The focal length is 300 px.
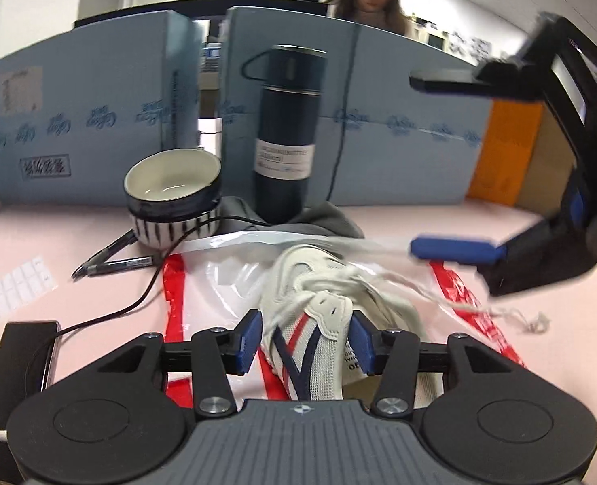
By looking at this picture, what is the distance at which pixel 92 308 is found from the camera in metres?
0.236

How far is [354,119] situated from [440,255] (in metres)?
0.313

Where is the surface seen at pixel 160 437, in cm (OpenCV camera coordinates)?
(-2.7, 3.8, 4.6)

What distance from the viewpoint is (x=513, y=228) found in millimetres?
508

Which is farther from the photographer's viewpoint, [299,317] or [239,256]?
[239,256]

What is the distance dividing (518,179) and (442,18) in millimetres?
4132

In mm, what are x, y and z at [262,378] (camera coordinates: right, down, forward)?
(-27, 101, 209)

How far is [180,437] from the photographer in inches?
1.85

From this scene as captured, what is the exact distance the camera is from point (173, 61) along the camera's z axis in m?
0.324

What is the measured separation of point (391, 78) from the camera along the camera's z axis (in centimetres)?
37.4

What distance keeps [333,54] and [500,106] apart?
42.6 centimetres

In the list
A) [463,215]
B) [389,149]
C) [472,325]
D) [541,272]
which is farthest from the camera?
[463,215]

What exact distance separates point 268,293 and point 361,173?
28.4 centimetres

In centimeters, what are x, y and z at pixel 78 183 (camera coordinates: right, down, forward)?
(-34.4, -9.4, 37.6)

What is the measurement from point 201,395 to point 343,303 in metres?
0.129

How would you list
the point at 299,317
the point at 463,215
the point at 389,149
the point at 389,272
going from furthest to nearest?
1. the point at 463,215
2. the point at 389,149
3. the point at 389,272
4. the point at 299,317

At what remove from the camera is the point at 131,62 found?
11.53 inches

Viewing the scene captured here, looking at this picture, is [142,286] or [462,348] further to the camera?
[142,286]

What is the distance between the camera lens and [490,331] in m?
0.249

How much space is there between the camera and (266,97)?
292mm

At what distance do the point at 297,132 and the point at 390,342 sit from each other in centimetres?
25.8

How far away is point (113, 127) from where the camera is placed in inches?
13.33
